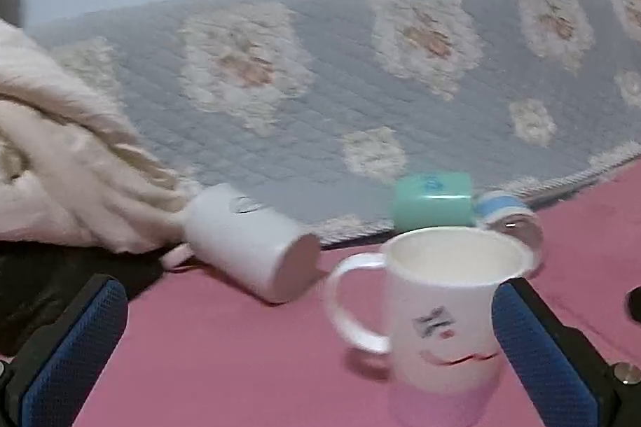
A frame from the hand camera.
**Question:** Left or right: which way does the white cup seen at (264, 250) travel to reach the green cup seen at (427, 199) in this shot?
**Answer:** right

**Question:** The white mug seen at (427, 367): which way does the white cup seen at (264, 250) have to move to get there, right or left?
**Answer:** right

**Question:** Is the white cup seen at (264, 250) narrower than 5.4cm or not? Reply YES or NO.
**Answer:** NO

**Question:** Thinking about the handle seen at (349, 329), would the white cup seen at (264, 250) need to go farther away from the camera or closer to the camera to end up in the same spot?
**Answer:** closer

